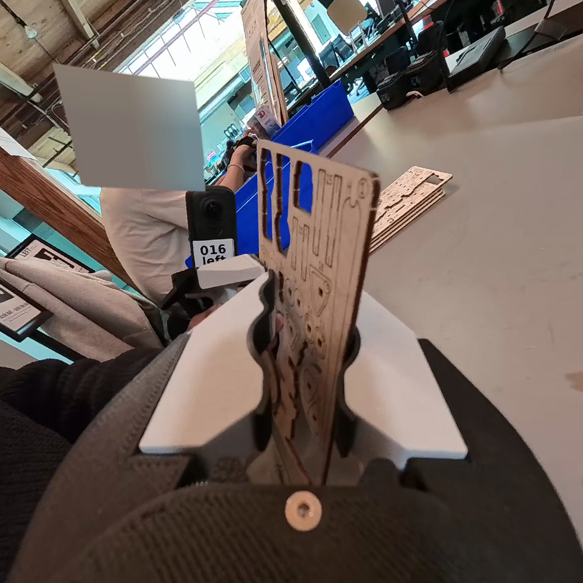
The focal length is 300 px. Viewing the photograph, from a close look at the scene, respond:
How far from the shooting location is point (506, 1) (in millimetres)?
1592

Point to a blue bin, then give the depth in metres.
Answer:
(319, 115), 0.894 metres

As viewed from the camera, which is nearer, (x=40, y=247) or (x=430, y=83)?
(x=430, y=83)

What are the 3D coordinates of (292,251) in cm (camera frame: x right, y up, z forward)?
(0.1, 1.6, 12.7)

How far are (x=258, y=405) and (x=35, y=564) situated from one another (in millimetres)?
43

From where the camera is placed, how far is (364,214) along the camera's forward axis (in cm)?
7.8

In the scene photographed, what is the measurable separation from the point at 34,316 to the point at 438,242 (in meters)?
0.966

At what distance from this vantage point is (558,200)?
0.223m

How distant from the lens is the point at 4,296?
30.88 inches

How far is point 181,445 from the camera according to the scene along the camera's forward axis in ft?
0.209

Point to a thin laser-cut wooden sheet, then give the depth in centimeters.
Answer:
(319,221), 10.1 centimeters

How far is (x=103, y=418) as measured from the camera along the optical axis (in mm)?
70

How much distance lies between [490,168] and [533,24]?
1.355 feet

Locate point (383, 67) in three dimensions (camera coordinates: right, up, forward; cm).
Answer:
(89.4, 215.7, 296.5)

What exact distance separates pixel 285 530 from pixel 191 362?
49 mm

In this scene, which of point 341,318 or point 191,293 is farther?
point 191,293

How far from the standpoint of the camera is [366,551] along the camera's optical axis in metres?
0.044

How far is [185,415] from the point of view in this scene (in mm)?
70

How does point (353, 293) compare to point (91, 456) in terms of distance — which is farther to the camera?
point (353, 293)
